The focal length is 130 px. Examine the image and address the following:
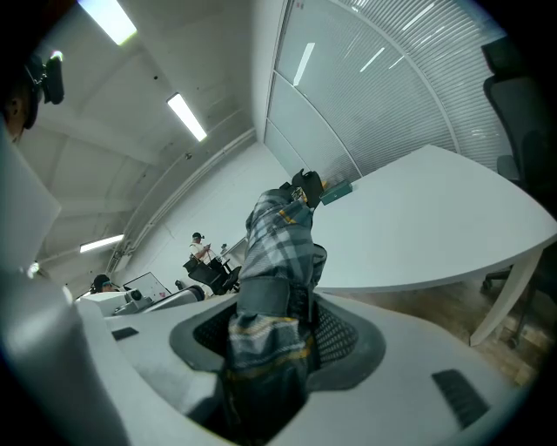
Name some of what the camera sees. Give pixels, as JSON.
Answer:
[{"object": "umbrella", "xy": [273, 253]}]

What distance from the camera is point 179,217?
315.9 centimetres

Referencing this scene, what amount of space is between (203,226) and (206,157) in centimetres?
185.9

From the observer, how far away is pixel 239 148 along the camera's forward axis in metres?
3.194

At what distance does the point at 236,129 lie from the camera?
293.3 centimetres

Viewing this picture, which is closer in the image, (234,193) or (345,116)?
(345,116)

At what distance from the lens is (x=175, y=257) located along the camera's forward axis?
3.225m

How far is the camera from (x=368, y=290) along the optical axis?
0.270m

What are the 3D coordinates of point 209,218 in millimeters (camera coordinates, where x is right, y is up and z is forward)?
(-1847, 194, 3283)

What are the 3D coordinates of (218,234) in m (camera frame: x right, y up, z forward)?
(-1.623, -0.251, 3.352)

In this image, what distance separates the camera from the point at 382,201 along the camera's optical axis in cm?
48.7

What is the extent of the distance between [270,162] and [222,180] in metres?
1.369

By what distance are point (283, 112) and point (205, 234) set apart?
3286 millimetres

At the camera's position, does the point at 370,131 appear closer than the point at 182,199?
Yes

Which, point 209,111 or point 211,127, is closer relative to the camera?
point 209,111

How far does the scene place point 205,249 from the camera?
2.506 m

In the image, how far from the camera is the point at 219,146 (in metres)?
3.037

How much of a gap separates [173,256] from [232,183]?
2753 millimetres
